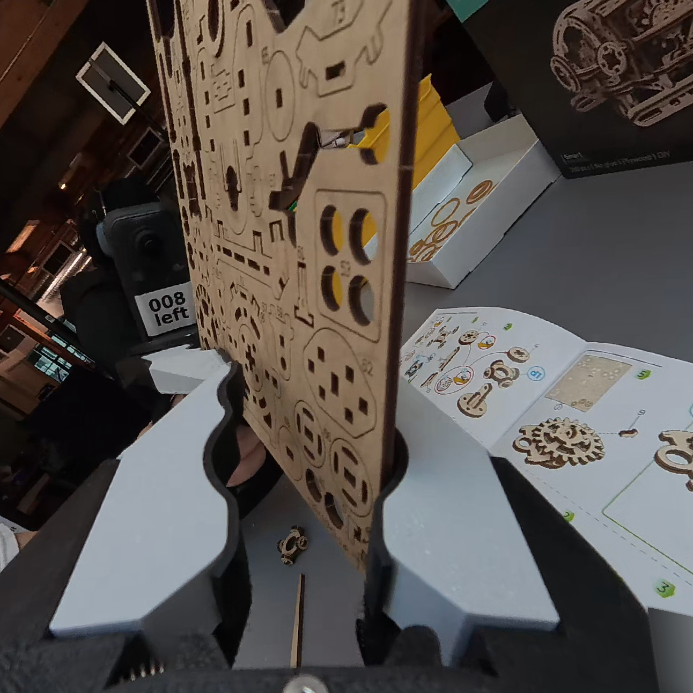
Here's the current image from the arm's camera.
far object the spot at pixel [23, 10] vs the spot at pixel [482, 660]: The spot at pixel [23, 10]
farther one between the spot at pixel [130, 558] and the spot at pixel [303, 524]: The spot at pixel [303, 524]
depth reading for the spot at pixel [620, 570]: 14.3 cm
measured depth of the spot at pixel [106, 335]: 85.9 cm
